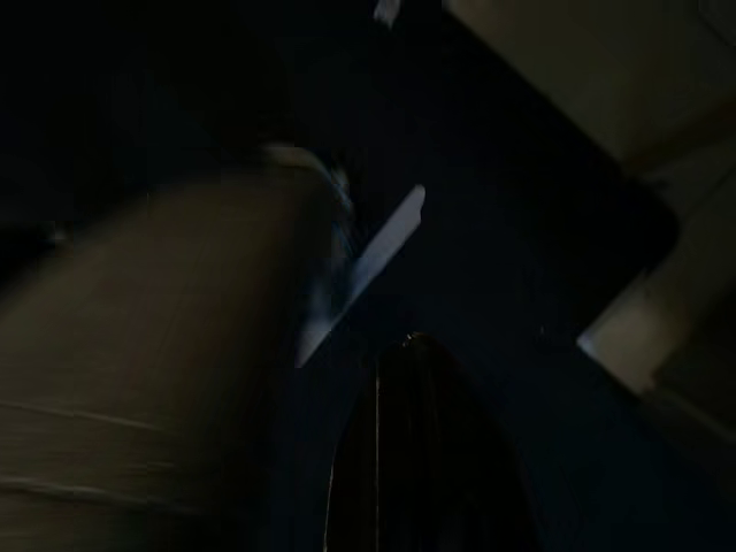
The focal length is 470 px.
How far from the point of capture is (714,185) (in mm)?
588

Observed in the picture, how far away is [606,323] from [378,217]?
1.080ft

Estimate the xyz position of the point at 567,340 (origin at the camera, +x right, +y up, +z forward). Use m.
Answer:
(0.262, -0.095, 0.609)

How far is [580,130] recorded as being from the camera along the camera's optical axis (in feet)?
1.903

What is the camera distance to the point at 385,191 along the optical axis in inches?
23.15

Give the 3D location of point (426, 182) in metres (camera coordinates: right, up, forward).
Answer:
(0.073, 0.109, 0.588)

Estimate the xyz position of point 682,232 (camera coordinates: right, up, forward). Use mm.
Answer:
(405, 46, 596)

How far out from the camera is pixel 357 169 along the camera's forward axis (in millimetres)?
584

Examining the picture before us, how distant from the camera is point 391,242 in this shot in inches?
23.45

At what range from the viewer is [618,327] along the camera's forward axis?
1.997ft

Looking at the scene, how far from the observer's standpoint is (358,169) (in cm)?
58.4

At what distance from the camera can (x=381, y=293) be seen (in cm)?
60.3

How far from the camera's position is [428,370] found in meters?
0.084

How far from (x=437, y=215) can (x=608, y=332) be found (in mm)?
275
